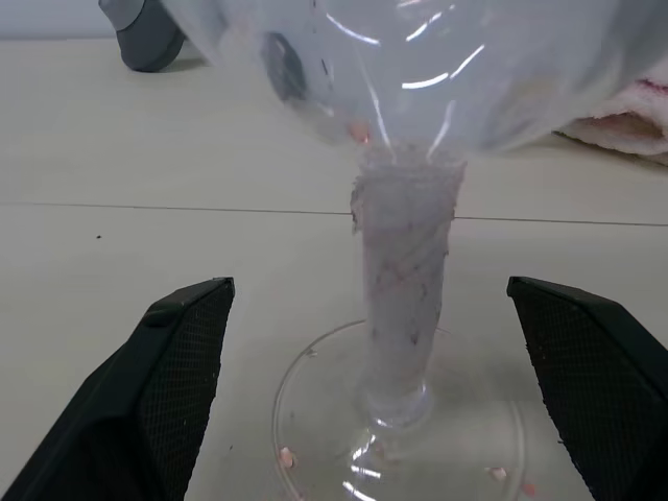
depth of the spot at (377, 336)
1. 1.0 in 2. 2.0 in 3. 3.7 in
3. 3.7 in
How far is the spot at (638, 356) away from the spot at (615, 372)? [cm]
0.4 cm
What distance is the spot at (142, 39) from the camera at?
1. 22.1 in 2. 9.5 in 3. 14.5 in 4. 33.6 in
3. 14.5 in
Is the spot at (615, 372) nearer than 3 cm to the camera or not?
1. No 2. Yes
1. No
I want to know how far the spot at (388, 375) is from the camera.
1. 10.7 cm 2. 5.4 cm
1. 10.7 cm
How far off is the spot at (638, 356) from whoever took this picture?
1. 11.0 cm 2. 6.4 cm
2. 6.4 cm
